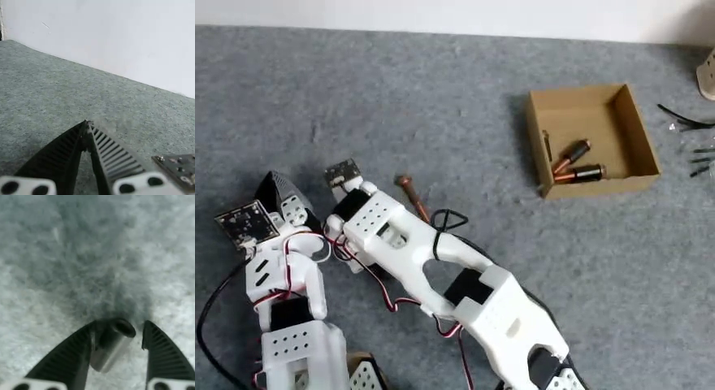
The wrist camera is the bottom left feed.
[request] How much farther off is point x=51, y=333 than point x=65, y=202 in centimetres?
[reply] 3.6
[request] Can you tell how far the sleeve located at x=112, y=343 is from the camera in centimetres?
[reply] 10.8
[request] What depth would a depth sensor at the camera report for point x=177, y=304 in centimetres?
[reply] 10.8
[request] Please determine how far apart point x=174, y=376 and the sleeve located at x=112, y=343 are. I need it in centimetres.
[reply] 3.9
